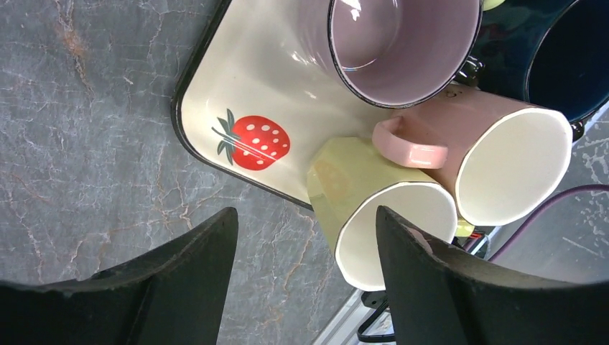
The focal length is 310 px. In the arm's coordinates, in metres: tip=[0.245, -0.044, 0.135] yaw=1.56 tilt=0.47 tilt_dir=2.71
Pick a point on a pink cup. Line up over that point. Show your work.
Pink cup: pixel (390, 46)
Going straight down, the gripper lands at: (275, 131)
Gap right in the picture ≈ 0.090 m
Gap up in the picture ≈ 0.066 m
Picture right, in the arm's axes = (cos(yaw), sin(yaw)) = (cos(1.56), sin(1.56)) = (0.011, 1.000)
Picture up, in the arm's axes = (-sin(yaw), cos(yaw)) = (-1.000, 0.011)
Move = gap right × picture right + gap up × picture up = 0.090 × (0.011, 1.000) + 0.066 × (-1.000, 0.011) = (-0.065, 0.091) m
Goal = tip + move = (0.245, -0.044) + (-0.065, 0.091) = (0.180, 0.047) m
Distance to move = √((-0.065)² + 0.091²) = 0.112 m
Lined up already (within 0.02 m)? 0.112 ≥ 0.02, so no
